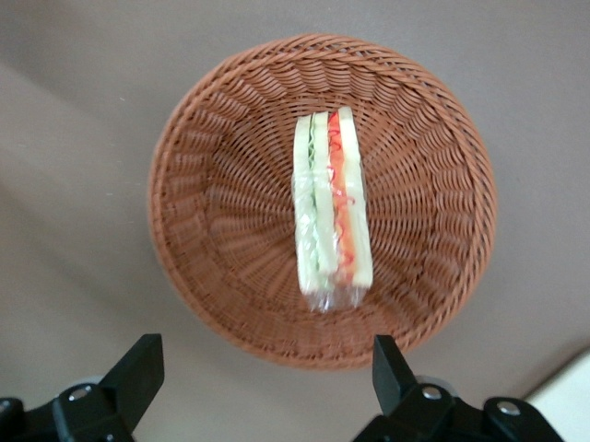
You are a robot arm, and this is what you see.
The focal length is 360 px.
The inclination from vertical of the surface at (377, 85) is 24°.
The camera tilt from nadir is 18°.
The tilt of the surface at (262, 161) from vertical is 87°.
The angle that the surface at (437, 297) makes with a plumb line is 26°.
